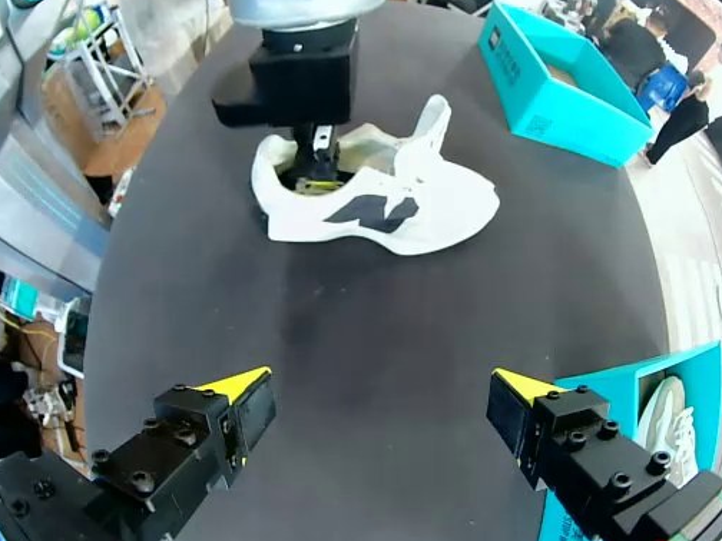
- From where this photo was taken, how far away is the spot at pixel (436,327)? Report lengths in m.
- 0.332 m
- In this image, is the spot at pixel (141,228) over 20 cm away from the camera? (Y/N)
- Y
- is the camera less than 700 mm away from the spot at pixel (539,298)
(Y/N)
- Y
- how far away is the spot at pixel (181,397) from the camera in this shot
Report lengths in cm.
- 7.4 cm
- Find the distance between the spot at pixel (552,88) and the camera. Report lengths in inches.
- 12.9 in
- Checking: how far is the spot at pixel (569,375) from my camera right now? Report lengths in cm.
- 31.5 cm
